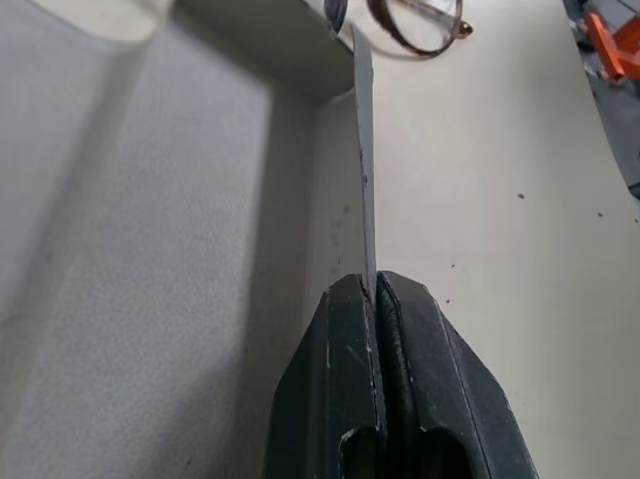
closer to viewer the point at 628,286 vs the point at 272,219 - The point at 272,219
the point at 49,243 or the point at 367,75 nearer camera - The point at 49,243
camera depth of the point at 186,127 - 12 centimeters
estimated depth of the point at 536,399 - 13 centimeters
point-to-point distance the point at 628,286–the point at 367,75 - 12 centimeters
